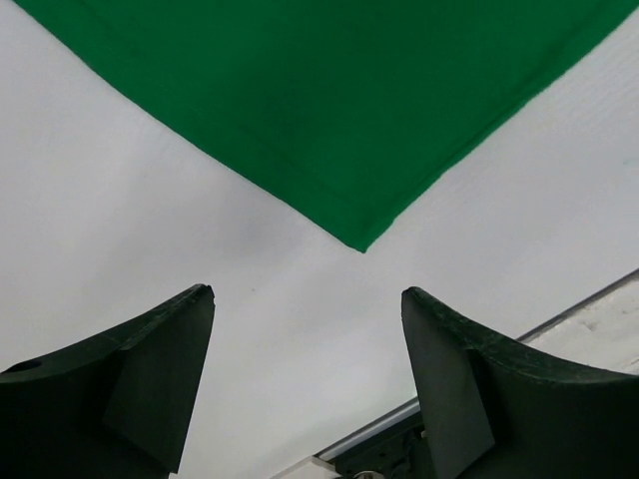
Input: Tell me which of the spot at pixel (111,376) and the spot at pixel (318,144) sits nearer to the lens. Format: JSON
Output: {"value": "spot at pixel (111,376)"}
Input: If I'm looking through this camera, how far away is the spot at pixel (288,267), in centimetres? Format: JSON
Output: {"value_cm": 23.5}
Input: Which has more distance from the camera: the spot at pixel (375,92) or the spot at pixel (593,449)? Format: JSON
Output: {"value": "spot at pixel (375,92)"}
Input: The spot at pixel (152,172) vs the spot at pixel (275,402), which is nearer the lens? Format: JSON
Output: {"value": "spot at pixel (152,172)"}
